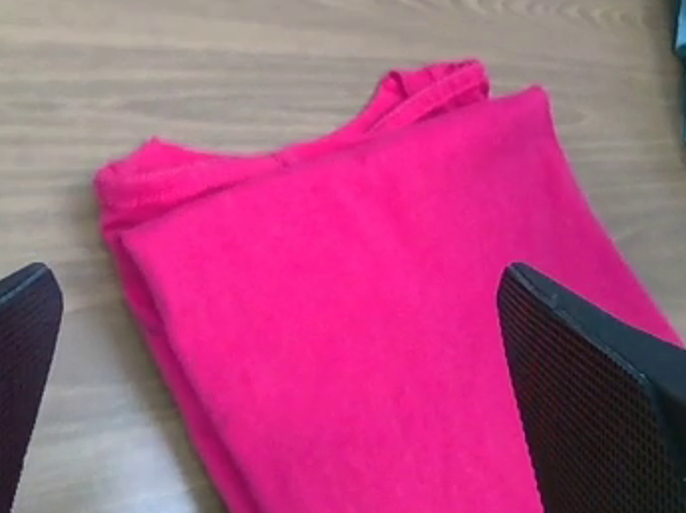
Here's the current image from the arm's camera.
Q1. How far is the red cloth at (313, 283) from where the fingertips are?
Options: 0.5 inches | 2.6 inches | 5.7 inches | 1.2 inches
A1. 5.7 inches

